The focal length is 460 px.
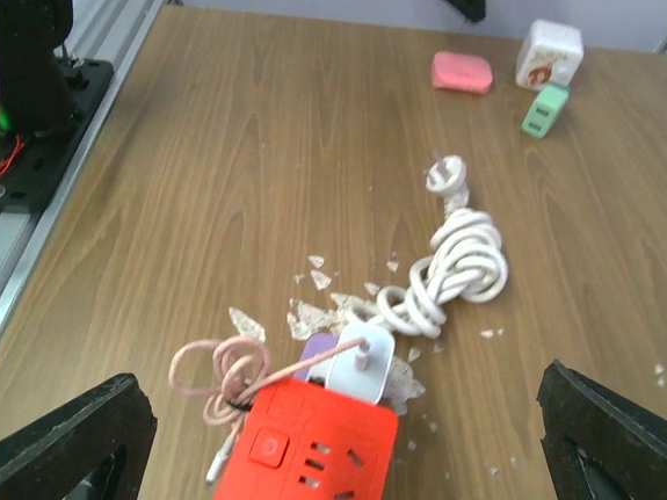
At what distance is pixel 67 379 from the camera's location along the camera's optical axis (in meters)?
0.28

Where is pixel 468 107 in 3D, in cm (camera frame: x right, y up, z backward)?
(14.6, 15.4, -48.4)

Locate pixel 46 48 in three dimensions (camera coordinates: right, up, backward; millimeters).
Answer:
(-209, 147, -329)

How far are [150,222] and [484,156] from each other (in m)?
0.31

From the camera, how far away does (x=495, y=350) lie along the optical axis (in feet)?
1.02

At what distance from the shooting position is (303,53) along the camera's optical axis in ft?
1.70

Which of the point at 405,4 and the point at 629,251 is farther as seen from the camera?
the point at 405,4

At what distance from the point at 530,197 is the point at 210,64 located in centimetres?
35.7

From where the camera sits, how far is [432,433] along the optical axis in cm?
27.6

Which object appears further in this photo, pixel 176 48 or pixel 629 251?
pixel 176 48

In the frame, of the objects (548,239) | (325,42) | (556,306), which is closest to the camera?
(556,306)

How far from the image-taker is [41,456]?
6.6cm

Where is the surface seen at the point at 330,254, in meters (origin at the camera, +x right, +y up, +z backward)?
(-0.002, -0.003, -0.349)

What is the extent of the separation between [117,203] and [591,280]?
382 mm

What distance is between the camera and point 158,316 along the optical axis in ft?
1.00

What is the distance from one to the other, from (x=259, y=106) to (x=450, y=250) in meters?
0.25

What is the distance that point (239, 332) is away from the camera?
0.30 metres

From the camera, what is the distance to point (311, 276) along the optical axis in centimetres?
33.6

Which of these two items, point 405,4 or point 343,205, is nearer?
point 343,205

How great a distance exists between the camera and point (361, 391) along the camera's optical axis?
0.694 feet

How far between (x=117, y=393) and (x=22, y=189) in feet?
1.10

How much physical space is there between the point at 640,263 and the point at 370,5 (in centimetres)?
45.5

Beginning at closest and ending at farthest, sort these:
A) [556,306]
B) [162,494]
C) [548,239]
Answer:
1. [162,494]
2. [556,306]
3. [548,239]
